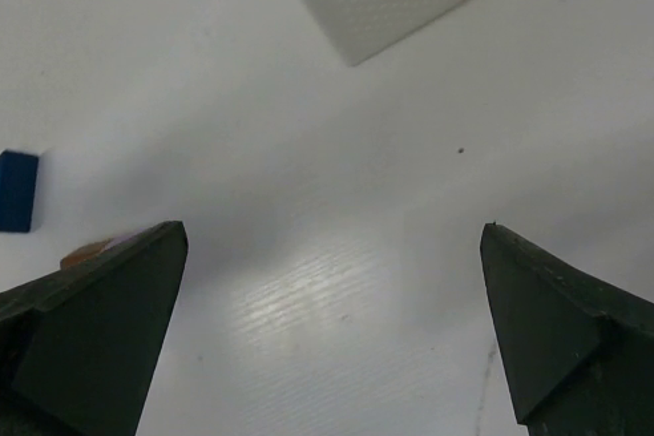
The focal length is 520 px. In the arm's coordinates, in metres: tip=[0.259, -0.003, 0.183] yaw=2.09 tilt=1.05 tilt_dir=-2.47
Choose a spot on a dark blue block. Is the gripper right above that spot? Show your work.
Dark blue block: pixel (3, 190)
Going straight down, the gripper lands at: (415, 245)
Error right in the picture ≈ -0.272 m
Error up in the picture ≈ 0.036 m
Picture right, in the arm's axes = (cos(yaw), sin(yaw)) = (cos(2.09), sin(2.09)) = (-0.496, 0.868)
Picture up, in the arm's axes = (-sin(yaw), cos(yaw)) = (-0.868, -0.496)
Move = error right * picture right + error up * picture up = -0.272 * (-0.496, 0.868) + 0.036 * (-0.868, -0.496) = (0.104, -0.254) m
New position = tip + move = (0.259, -0.003) + (0.104, -0.254) = (0.363, -0.257) m
Length of the move = sqrt(0.104^2 + (-0.254)^2) = 0.274 m
Lined up (within 0.02 m)? 0.274 >= 0.02, so no
